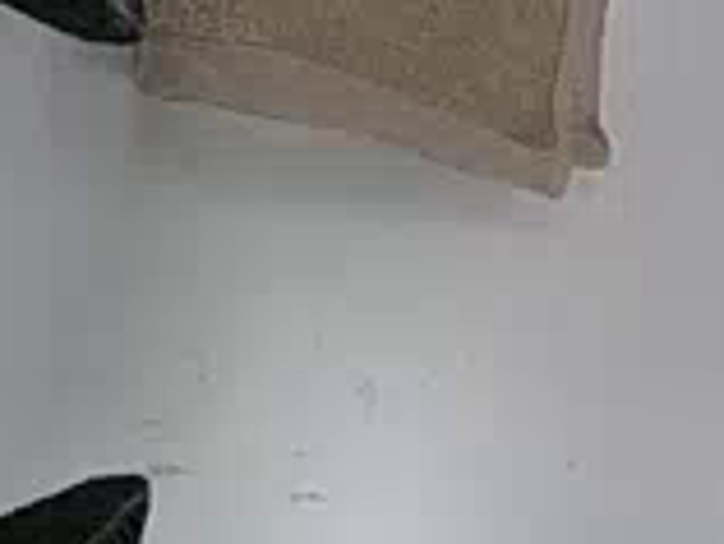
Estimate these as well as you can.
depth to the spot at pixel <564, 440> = 0.369 m.
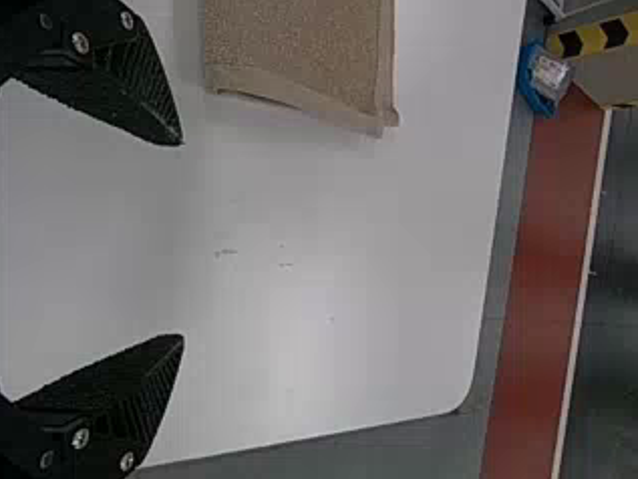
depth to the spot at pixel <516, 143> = 1.973 m.
